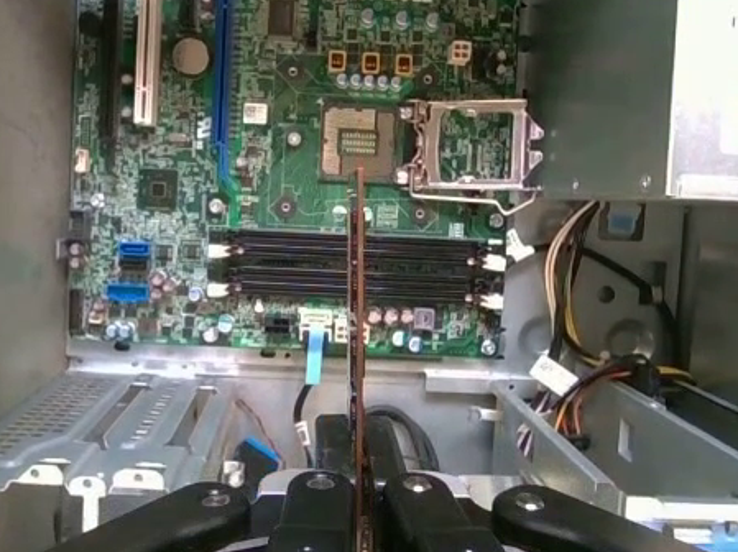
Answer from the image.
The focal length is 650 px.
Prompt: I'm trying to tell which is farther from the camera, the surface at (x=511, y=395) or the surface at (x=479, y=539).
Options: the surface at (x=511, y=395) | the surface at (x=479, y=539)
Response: the surface at (x=511, y=395)

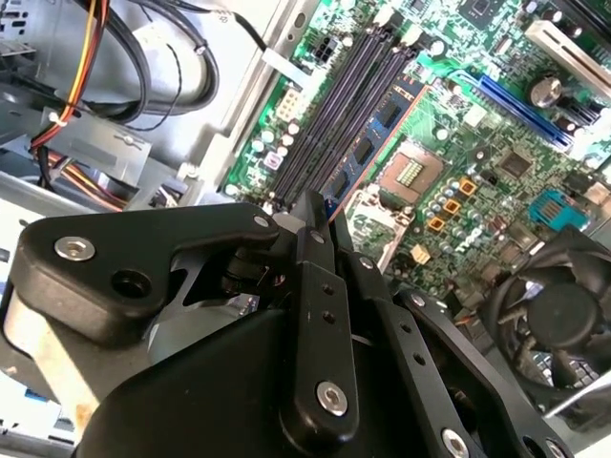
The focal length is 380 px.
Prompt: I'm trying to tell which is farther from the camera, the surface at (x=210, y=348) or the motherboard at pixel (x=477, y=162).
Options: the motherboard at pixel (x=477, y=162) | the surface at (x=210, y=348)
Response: the motherboard at pixel (x=477, y=162)

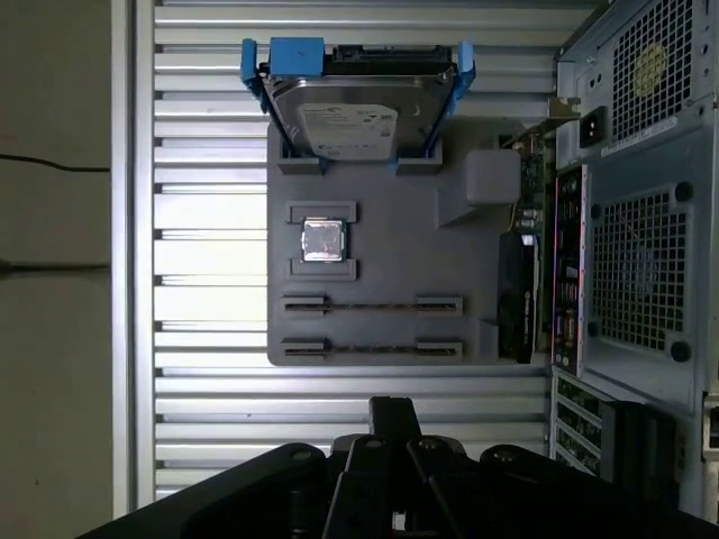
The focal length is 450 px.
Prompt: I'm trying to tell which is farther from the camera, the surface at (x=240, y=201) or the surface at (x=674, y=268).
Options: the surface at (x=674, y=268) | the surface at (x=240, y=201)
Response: the surface at (x=240, y=201)

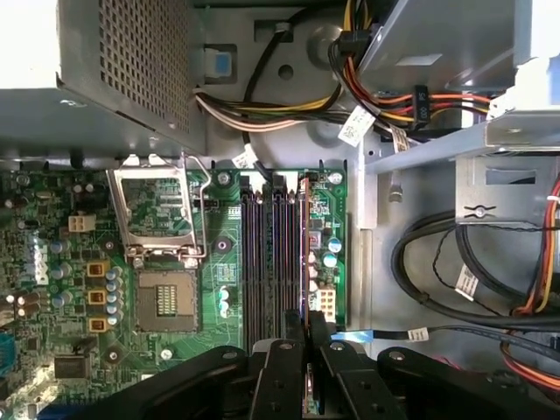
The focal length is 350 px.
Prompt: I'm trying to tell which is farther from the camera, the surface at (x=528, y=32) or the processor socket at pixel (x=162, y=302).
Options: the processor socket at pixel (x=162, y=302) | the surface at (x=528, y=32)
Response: the processor socket at pixel (x=162, y=302)

